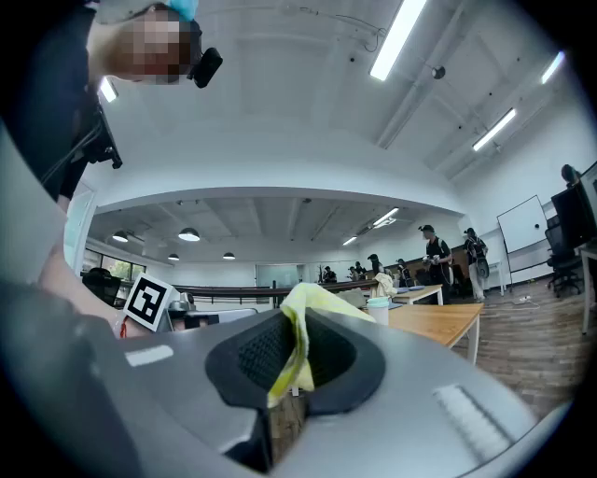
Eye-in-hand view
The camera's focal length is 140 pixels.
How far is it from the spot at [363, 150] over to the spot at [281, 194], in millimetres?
1789 mm
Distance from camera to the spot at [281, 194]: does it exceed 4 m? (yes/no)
no
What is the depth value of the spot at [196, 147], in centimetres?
163.1 cm
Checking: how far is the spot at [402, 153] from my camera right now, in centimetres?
243.0 cm
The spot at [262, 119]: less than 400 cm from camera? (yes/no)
yes
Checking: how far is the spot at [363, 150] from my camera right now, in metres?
2.174 m
